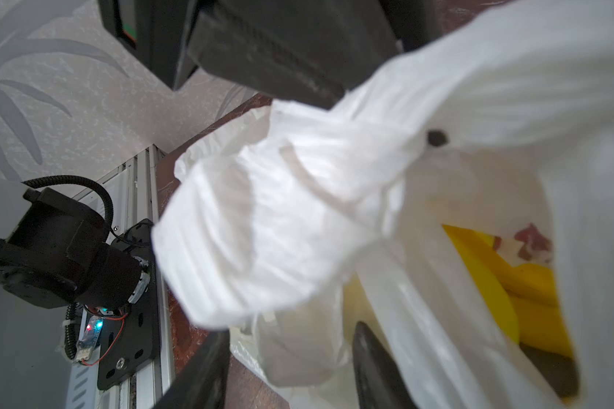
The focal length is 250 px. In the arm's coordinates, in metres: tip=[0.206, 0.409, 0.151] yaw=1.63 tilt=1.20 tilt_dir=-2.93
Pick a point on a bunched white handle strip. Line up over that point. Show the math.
Bunched white handle strip: pixel (287, 206)
Spot straight below the gripper: (289, 331)
Gap right in the picture ≈ 0.024 m
Gap up in the picture ≈ 0.006 m
Picture right, in the arm's axes = (cos(yaw), sin(yaw)) = (cos(1.63), sin(1.63)) = (-0.059, 0.998)
Picture up, in the arm's axes = (-sin(yaw), cos(yaw)) = (-0.998, -0.059)
Move = gap right × picture right + gap up × picture up = 0.024 × (-0.059, 0.998) + 0.006 × (-0.998, -0.059) = (-0.007, 0.024) m
Target = tip + move = (0.206, 0.409) + (-0.007, 0.024) = (0.199, 0.433) m
Distance to move = √((-0.007)² + 0.024²) = 0.025 m
Already lined up (within 0.02 m)? 0.025 ≥ 0.02, so no
